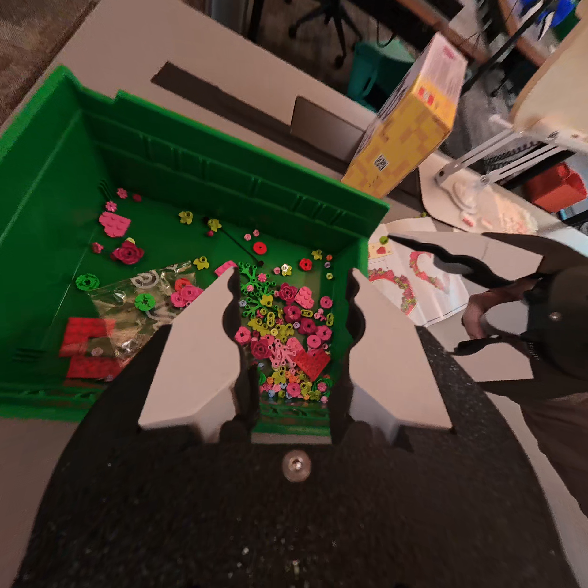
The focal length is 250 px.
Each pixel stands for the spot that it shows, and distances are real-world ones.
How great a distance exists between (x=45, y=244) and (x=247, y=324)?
0.557 feet

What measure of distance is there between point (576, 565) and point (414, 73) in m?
0.691

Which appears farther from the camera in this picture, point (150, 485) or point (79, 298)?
point (79, 298)

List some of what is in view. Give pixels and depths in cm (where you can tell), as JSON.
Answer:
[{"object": "clear plastic bag", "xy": [137, 305]}, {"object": "green bin", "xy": [220, 137], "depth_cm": 19.8}, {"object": "booklet", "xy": [423, 286], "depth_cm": 38.0}]

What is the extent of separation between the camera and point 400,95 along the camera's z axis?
0.310 metres

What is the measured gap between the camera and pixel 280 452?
0.170 feet

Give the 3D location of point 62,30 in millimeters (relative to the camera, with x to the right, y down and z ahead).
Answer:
(-1064, -1210, 1133)

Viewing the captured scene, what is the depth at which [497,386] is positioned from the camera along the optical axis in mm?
165

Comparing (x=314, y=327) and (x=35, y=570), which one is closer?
(x=35, y=570)

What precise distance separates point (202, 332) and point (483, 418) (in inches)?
3.38

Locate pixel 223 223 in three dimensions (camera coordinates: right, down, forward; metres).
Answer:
(-0.082, -0.082, 0.287)

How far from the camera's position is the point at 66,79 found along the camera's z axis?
16.7cm

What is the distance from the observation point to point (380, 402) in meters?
0.065

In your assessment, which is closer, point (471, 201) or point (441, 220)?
point (441, 220)

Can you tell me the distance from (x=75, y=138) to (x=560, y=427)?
47.9cm

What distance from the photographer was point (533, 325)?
170 millimetres

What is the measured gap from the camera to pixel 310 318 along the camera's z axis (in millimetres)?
296

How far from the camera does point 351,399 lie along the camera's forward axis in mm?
72
